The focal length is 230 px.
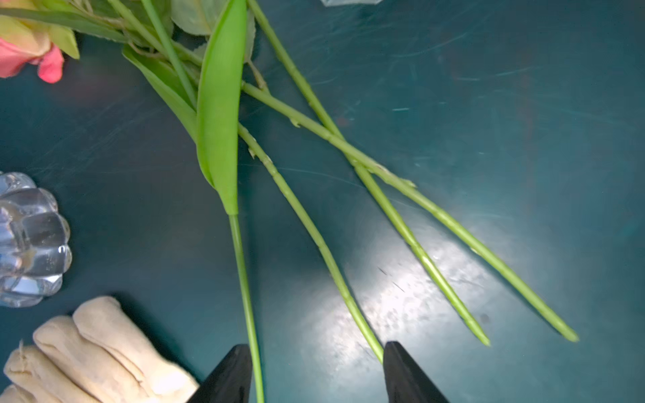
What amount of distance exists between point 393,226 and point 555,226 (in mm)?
92

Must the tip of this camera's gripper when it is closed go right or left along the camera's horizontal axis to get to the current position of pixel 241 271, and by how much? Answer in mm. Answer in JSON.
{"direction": "left", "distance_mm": 52}

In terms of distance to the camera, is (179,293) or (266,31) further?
(179,293)

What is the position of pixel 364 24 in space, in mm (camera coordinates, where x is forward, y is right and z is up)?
(129, 26, 102)

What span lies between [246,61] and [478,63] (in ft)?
0.44

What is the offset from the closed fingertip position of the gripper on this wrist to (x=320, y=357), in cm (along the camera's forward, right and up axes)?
(5.9, 0.1, -4.1)

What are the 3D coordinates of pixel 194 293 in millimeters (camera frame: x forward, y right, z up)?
(158, -87, -51)

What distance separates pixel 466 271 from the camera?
138mm

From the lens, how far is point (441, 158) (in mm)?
133

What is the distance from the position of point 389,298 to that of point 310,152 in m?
0.10

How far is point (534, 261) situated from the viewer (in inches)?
5.27

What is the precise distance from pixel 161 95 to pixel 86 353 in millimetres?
176

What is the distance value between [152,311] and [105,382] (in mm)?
58

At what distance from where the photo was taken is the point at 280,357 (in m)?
0.16

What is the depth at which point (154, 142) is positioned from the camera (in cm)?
14.9

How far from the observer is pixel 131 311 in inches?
6.51

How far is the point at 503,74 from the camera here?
0.410 feet

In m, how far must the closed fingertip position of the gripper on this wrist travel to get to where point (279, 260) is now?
0.06

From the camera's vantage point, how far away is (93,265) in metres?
0.16

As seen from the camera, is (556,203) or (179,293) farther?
(179,293)

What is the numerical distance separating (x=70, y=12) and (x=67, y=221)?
0.12 metres

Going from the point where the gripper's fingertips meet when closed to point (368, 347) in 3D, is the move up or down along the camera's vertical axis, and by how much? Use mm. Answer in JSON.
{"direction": "down", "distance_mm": 32}

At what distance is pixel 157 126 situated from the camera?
0.484ft

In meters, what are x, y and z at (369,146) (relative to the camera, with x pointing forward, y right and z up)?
(0.136, 0.031, 0.038)
